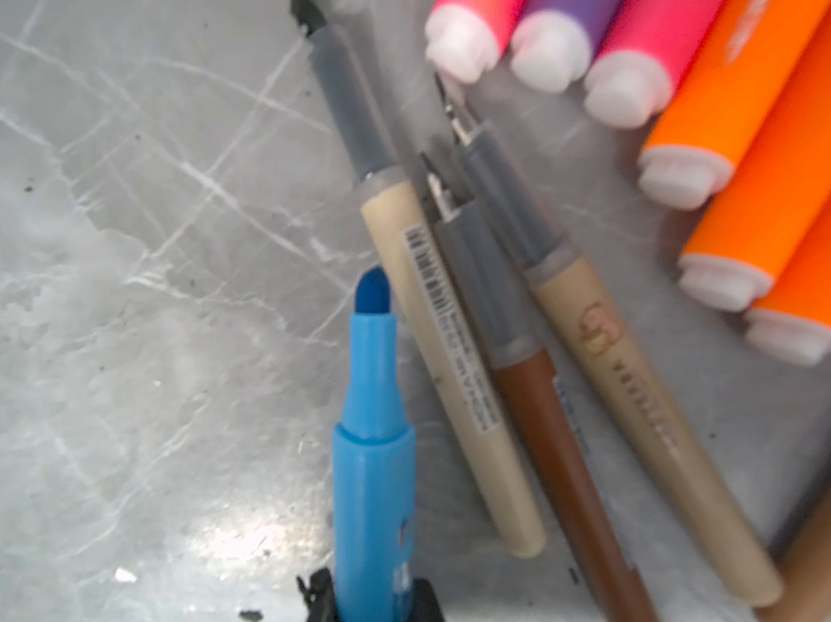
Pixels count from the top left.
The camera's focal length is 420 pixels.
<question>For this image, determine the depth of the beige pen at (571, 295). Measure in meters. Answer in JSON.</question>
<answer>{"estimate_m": 0.083}</answer>
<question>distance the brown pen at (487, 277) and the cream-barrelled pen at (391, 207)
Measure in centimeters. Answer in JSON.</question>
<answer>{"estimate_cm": 2.4}</answer>
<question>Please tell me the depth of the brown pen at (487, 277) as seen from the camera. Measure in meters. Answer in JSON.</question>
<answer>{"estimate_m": 0.088}</answer>
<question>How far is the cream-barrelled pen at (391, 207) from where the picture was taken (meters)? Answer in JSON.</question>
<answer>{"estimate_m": 0.086}</answer>
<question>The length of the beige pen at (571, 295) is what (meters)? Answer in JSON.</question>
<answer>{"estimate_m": 0.124}</answer>
